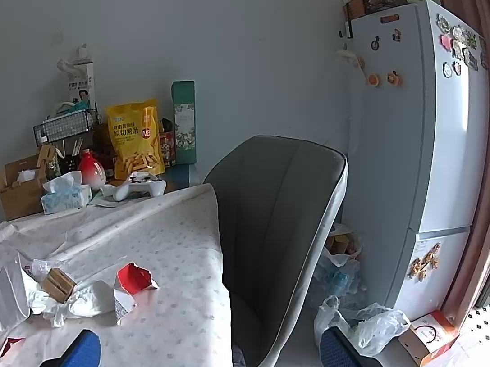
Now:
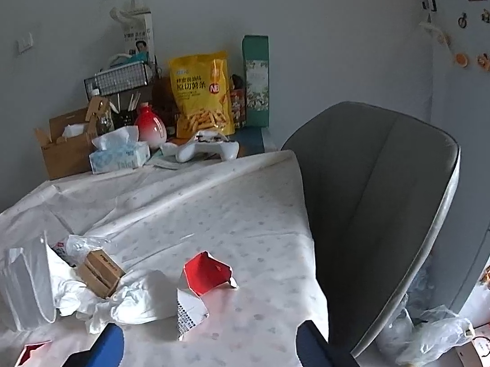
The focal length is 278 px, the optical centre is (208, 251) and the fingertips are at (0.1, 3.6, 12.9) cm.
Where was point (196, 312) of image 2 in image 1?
[128, 304]
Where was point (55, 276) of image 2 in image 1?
[26, 287]
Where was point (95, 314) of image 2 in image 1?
[57, 313]
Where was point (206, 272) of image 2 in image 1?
[134, 277]
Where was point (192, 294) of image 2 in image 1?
[124, 292]
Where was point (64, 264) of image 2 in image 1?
[31, 280]
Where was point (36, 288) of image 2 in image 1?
[14, 291]
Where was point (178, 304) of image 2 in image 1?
[114, 298]
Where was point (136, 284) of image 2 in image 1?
[85, 290]
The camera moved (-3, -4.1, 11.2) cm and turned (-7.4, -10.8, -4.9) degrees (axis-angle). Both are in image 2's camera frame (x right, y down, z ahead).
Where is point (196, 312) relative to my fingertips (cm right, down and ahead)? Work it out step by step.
In image 1: (128, 304)
Lens distortion: small
With the camera's turn undone = (128, 304) rotated by (7.4, 10.8, 4.9) degrees = (181, 262)
Disparity in y = 262 - 312 = -50 px
Pixels from centre = 262 - 251 = 11 px
Depth = (focal length * move down - pixels from centre * move ahead) / disparity = (278 * (-4.1) - 11 * 11.2) / (-50) = (-1139.8 - 123.2) / (-50) = -1263 / (-50) = 25.3 cm
Right of the camera ~ -1.1 cm
Down from the camera ~ 5.7 cm
Offset = (right, down, depth) - fingertips = (-1.1, 5.7, 25.3) - (0.1, 3.6, 12.9) = (-1.2, 2.1, 12.4) cm
Is that point where the fingertips would close? no
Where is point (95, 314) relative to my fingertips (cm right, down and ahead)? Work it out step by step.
In image 1: (57, 313)
Lens distortion: noticeable, but triangulation still works here
With the camera's turn undone = (57, 313) rotated by (7.4, 10.8, 4.9) degrees = (118, 263)
Disparity in y = 263 - 314 = -51 px
Pixels from centre = 263 - 251 = 12 px
Depth = (focal length * move down - pixels from centre * move ahead) / disparity = (278 * (-4.1) - 12 * 11.2) / (-51) = (-1139.8 - 134.4) / (-51) = -1274.2 / (-51) = 25.0 cm
Right of the camera ~ -11.0 cm
Down from the camera ~ 6.2 cm
Offset = (right, down, depth) - fingertips = (-11.0, 6.2, 25.0) - (0.1, 3.6, 12.9) = (-11.1, 2.6, 12.1) cm
Is that point where the fingertips would close? no
